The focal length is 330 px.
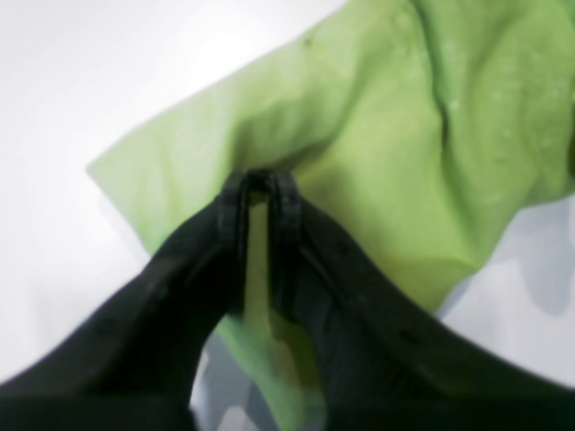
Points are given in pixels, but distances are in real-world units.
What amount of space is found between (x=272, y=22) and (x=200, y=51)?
39mm

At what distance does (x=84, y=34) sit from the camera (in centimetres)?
15.2

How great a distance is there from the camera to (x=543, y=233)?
0.166 metres

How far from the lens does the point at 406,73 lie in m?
0.151

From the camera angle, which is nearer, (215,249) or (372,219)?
(215,249)

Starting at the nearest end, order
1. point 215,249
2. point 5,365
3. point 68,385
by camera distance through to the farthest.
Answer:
point 68,385 < point 215,249 < point 5,365

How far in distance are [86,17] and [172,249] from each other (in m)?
0.147

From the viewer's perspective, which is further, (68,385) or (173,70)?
(173,70)

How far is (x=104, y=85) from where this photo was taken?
0.150m

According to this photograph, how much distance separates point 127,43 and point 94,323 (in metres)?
0.146

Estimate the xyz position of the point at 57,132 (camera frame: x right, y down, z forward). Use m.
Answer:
(-0.106, -0.038, 0.145)

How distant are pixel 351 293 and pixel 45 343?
0.455 feet

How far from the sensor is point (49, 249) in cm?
13.7

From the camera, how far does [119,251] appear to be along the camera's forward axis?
0.141 meters

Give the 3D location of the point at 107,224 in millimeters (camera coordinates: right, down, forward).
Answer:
(-80, 4, 142)

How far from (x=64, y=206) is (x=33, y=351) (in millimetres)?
64

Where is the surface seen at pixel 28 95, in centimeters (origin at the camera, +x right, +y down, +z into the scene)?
(-12.2, -5.7, 14.5)

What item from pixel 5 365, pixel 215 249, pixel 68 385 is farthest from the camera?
pixel 5 365

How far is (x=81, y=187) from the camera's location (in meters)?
0.142

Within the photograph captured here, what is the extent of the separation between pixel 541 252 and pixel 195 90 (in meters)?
0.181

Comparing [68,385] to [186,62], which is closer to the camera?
[68,385]

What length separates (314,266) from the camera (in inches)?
3.10

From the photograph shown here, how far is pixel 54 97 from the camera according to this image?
147 millimetres
